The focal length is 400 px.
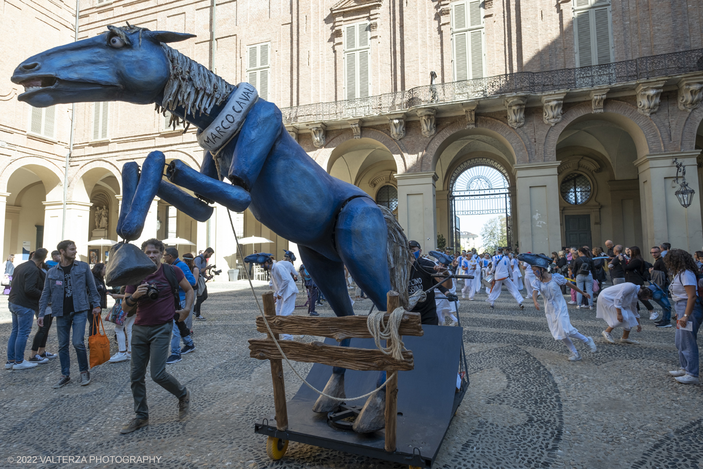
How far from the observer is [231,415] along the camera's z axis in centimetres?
369

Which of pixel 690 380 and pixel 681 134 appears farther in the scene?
pixel 681 134

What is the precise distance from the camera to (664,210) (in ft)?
46.9

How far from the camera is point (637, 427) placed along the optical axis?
3350mm

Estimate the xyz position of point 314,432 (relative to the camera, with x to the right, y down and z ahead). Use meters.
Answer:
(-0.25, 1.32, 2.68)

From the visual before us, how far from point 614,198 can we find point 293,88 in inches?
681

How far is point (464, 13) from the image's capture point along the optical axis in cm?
1741

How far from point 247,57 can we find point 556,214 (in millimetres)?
16275

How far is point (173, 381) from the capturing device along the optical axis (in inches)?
141

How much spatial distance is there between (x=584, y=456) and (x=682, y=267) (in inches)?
126

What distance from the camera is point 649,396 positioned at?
13.4ft

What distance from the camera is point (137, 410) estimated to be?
351 centimetres

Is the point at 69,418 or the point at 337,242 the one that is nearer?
the point at 337,242

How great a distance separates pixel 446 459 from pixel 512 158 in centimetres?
1881

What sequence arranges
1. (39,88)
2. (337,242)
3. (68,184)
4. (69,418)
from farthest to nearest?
(68,184), (69,418), (337,242), (39,88)

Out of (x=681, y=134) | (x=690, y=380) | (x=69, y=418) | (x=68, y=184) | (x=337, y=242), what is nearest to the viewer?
(x=337, y=242)

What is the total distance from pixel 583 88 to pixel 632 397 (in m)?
14.3

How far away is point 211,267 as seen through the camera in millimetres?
10859

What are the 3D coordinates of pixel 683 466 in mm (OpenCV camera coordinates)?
(2261, 1576, 2752)

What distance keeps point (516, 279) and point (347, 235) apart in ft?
37.3

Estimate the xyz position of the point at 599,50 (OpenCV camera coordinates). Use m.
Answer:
(9.73, -7.22, 15.91)

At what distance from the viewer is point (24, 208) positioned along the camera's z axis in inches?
987

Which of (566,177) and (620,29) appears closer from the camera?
(620,29)
